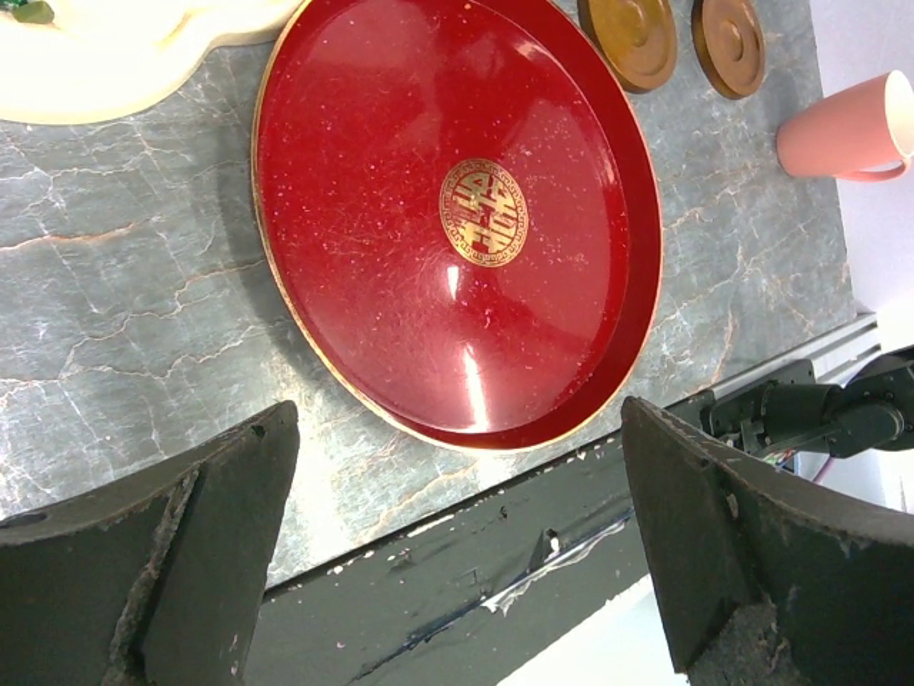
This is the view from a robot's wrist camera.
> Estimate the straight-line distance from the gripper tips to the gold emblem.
approximately 0.237m
